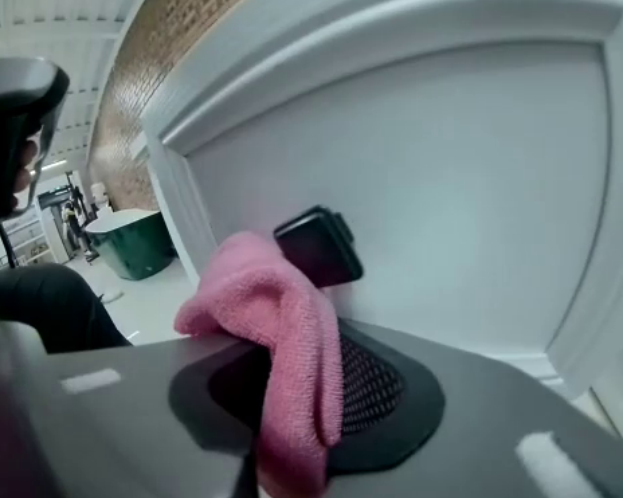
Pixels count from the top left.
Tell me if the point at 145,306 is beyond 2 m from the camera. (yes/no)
No
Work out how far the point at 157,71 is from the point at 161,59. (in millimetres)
107
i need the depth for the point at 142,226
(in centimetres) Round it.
146
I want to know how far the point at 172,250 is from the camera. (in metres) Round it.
1.87
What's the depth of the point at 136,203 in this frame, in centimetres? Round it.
207
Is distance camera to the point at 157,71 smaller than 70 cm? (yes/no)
No
